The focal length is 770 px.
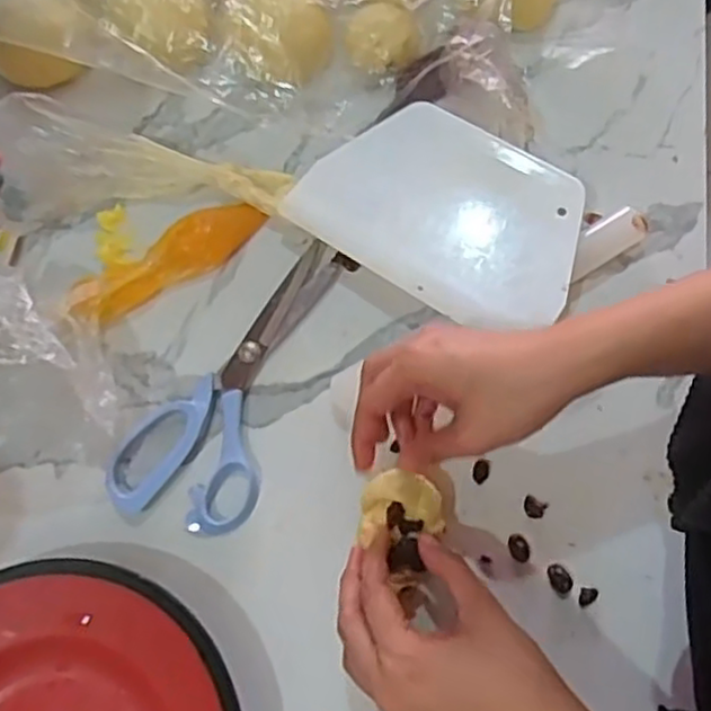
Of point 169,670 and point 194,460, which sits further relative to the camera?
point 194,460

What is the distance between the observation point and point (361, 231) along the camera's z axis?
0.492 meters

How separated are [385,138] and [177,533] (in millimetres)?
277

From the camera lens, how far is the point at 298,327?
1.647 feet

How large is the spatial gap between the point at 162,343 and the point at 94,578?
5.59 inches

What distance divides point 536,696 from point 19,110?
465 mm

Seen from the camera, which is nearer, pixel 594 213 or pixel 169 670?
pixel 169 670

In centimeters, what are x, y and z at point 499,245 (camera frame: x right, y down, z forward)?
(9.2, -7.1, 47.7)

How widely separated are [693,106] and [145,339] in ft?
1.340

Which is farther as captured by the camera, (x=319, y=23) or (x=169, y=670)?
(x=319, y=23)

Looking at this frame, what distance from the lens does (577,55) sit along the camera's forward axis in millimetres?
540

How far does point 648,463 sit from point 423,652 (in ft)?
0.580

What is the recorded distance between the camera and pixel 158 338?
1.693ft

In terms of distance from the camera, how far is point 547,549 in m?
0.447

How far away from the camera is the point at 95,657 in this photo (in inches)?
17.86

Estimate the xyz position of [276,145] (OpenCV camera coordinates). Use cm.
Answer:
(-5.5, -15.1, 54.6)

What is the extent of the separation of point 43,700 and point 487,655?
9.46 inches

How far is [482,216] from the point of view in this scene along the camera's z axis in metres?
0.484

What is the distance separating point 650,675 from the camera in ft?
1.371

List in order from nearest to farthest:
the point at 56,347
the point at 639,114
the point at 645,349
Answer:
1. the point at 645,349
2. the point at 56,347
3. the point at 639,114

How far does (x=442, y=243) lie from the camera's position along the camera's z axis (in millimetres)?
482

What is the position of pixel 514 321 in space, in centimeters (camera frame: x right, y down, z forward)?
(9.7, -2.2, 46.3)

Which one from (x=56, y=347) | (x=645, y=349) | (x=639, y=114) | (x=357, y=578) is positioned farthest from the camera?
(x=639, y=114)
